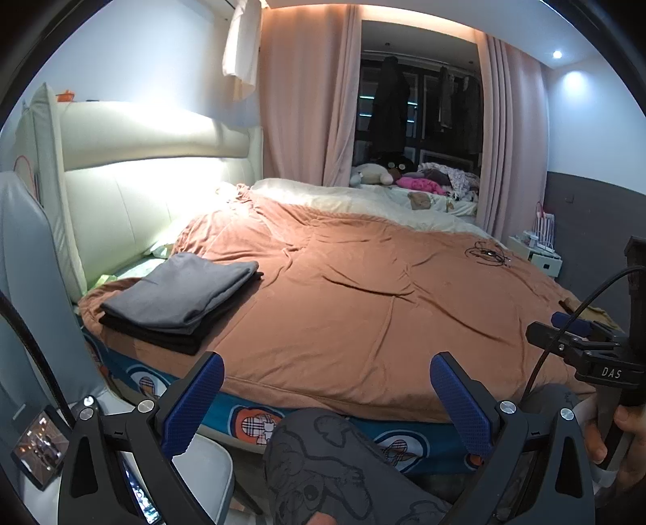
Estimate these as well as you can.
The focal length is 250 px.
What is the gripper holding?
Nothing
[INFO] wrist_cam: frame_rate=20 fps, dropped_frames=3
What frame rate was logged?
20 fps
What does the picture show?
A bedroom with a large bed under a rumpled orange-brown cover, dark folded fabric on its near corner, pink curtains by a window, and two black grippers with blue pads in the foreground.
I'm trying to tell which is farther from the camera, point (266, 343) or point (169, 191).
point (169, 191)
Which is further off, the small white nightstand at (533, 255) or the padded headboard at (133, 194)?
the small white nightstand
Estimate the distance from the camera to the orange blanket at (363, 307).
0.57 m
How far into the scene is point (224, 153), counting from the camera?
1.32 m
